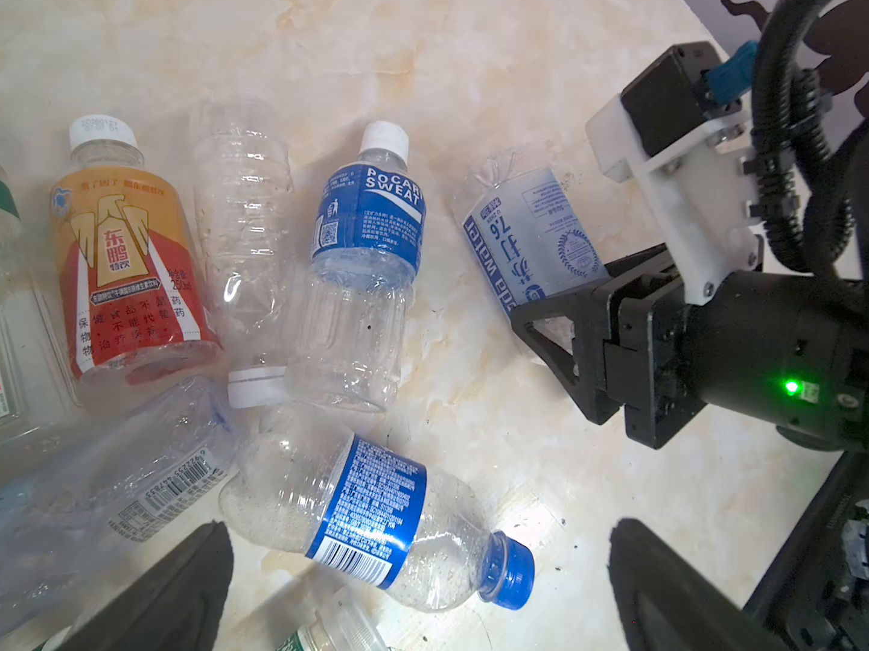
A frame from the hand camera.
the orange-red bottle at pixel <131, 267> horizontal offset from tool tip ... 12.9 cm to the left
the pale blue-labelled bottle at pixel <527, 234> left/right of gripper ... right
the pale blue-labelled bottle at pixel <527, 234> depth ... 24.5 cm
the orange-red bottle at pixel <131, 267> approach-axis distance ahead of gripper ... 11.6 cm
